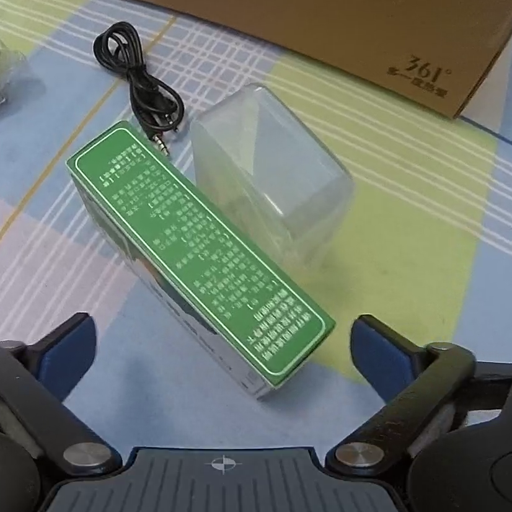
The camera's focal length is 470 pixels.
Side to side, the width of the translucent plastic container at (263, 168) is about 6.0 cm.
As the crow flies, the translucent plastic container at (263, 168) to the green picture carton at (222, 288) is 4.2 cm.
